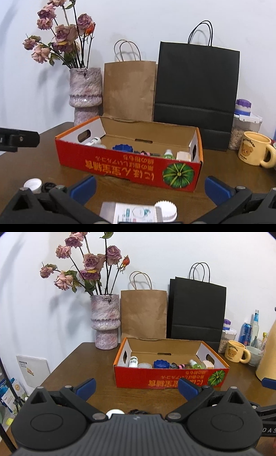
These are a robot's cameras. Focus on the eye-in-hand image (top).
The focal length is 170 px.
How much distance lies between the flat white tube at (138, 212) and the yellow bear mug at (255, 148), point to point? Round it. 38 cm
Which would the camera see as farther away: the yellow bear mug at (255, 148) or the small white cap at (32, 184)? the yellow bear mug
Estimate depth: the point at (161, 22). Round it. 58 cm
What is the depth value of the flat white tube at (138, 212)? Round it. 19 cm
I'm wondering how far the point at (69, 30) is from the small white cap at (32, 184). Round it. 46 cm
